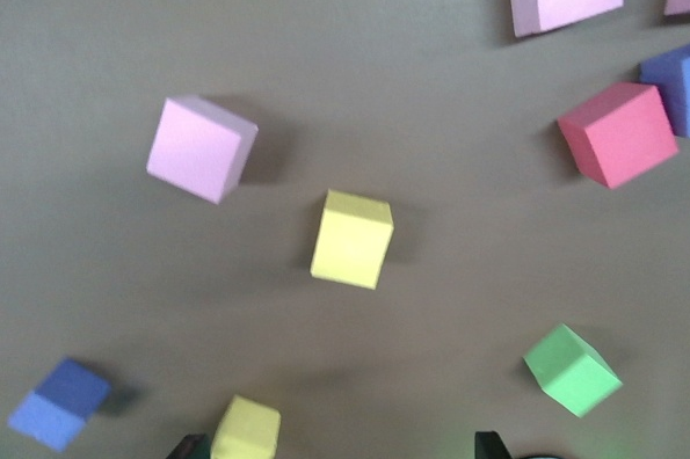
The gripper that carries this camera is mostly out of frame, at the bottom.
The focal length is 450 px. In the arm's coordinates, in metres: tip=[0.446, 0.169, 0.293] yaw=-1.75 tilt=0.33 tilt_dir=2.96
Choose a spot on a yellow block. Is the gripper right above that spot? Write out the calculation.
Yellow block: pixel (356, 226)
Going straight down, the gripper lands at: (357, 224)
Gap right in the picture ≈ -0.001 m
Gap up in the picture ≈ -0.002 m
Picture right, in the arm's axes = (cos(yaw), sin(yaw)) = (cos(-1.75), sin(-1.75)) = (-0.178, -0.984)
Picture up, in the arm's axes = (-sin(yaw), cos(yaw)) = (0.984, -0.178)
Move = gap right * picture right + gap up * picture up = -0.001 * (-0.178, -0.984) + (-0.002) * (0.984, -0.178) = (-0.002, 0.001) m
New position = tip + move = (0.446, 0.169) + (-0.002, 0.001) = (0.444, 0.170) m
Distance to move = sqrt((-0.002)^2 + 0.001^2) = 0.002 m
Lined up (within 0.02 m)? 0.002 < 0.02, so yes
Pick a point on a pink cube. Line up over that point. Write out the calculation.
Pink cube: pixel (537, 13)
Going straight down, the gripper lands at: (357, 224)
Gap right in the picture ≈ 0.133 m
Gap up in the picture ≈ 0.156 m
Picture right, in the arm's axes = (cos(yaw), sin(yaw)) = (cos(-1.75), sin(-1.75)) = (-0.178, -0.984)
Picture up, in the arm's axes = (-sin(yaw), cos(yaw)) = (0.984, -0.178)
Move = gap right * picture right + gap up * picture up = 0.133 * (-0.178, -0.984) + 0.156 * (0.984, -0.178) = (0.130, -0.159) m
New position = tip + move = (0.446, 0.169) + (0.130, -0.159) = (0.576, 0.010) m
Distance to move = sqrt(0.130^2 + (-0.159)^2) = 0.205 m
Lined up already (within 0.02 m)? 0.205 >= 0.02, so no
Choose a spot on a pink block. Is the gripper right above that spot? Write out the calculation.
Pink block: pixel (202, 145)
Going straight down, the gripper lands at: (357, 224)
Gap right in the picture ≈ -0.118 m
Gap up in the picture ≈ 0.067 m
Picture right, in the arm's axes = (cos(yaw), sin(yaw)) = (cos(-1.75), sin(-1.75)) = (-0.178, -0.984)
Picture up, in the arm's axes = (-sin(yaw), cos(yaw)) = (0.984, -0.178)
Move = gap right * picture right + gap up * picture up = -0.118 * (-0.178, -0.984) + 0.067 * (0.984, -0.178) = (0.087, 0.104) m
New position = tip + move = (0.446, 0.169) + (0.087, 0.104) = (0.533, 0.273) m
Distance to move = sqrt(0.087^2 + 0.104^2) = 0.136 m
Lined up (within 0.02 m)? 0.136 >= 0.02, so no
